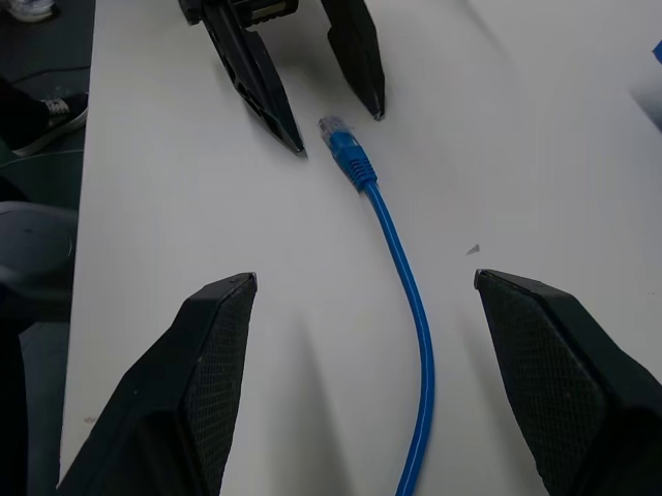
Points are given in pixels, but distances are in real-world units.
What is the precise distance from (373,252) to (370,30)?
0.11 m

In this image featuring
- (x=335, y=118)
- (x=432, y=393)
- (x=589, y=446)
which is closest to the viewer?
(x=589, y=446)

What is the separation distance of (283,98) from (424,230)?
8.4 centimetres

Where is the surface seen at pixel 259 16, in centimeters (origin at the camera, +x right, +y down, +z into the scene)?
(-3.1, -10.7, 18.0)

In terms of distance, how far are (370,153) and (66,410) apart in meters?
0.17

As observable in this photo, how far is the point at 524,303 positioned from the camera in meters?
0.08

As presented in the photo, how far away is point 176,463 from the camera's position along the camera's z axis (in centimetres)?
6.2

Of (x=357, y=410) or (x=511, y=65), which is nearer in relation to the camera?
(x=357, y=410)

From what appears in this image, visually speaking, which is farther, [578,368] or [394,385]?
[394,385]

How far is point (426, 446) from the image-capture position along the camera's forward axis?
136mm

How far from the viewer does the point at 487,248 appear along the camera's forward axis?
6.66 inches

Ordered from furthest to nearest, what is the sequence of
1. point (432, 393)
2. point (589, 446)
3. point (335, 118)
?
1. point (335, 118)
2. point (432, 393)
3. point (589, 446)

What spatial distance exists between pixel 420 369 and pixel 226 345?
0.302ft

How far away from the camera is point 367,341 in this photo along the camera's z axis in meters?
0.15

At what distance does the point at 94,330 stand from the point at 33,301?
0.16m

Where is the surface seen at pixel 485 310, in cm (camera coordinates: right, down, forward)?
(3.9, 1.4, 10.0)

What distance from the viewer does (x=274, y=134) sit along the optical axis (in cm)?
19.9

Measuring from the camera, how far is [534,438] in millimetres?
76

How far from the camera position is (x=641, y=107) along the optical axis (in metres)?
0.21

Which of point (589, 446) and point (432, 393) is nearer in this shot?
point (589, 446)

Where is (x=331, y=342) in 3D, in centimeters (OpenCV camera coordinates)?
(0.1, 3.4, 15.4)

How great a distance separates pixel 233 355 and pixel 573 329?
62mm

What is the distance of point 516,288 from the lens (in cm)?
8.5
